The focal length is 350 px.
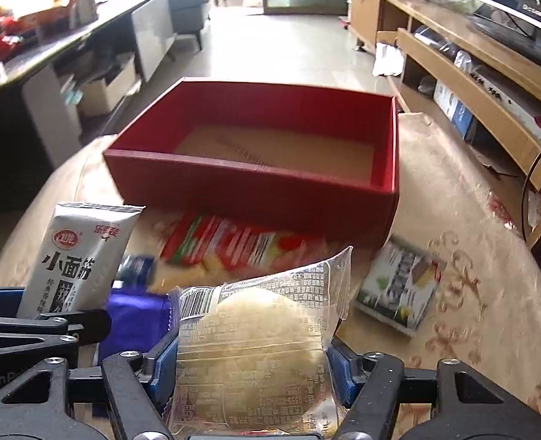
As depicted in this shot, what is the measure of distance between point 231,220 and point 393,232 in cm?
15.4

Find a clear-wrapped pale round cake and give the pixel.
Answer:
(256, 344)

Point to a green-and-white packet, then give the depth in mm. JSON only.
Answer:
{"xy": [400, 289], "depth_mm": 255}

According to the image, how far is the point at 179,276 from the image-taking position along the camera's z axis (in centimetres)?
27.5

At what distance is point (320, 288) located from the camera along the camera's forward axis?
0.426 feet

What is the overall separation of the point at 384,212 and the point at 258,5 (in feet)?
9.645

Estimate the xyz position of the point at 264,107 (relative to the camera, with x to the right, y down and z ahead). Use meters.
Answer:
(-0.006, -0.145, 0.427)

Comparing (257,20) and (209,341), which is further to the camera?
(257,20)

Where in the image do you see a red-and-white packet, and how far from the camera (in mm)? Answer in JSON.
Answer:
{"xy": [237, 242], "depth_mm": 304}

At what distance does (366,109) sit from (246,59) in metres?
1.302

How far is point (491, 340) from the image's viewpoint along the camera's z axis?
0.768 feet

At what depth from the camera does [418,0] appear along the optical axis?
3.045 ft

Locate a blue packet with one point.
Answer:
(138, 321)

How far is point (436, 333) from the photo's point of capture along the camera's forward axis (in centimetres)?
24.4

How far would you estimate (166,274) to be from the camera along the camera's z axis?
291mm

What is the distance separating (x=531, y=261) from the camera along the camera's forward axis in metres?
0.285

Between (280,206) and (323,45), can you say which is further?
(323,45)

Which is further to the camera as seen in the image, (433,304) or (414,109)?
(414,109)

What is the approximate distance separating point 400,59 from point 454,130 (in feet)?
1.245

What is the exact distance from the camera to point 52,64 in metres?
0.515

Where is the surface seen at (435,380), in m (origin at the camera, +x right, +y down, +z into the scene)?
(0.045, 0.041, 0.078)
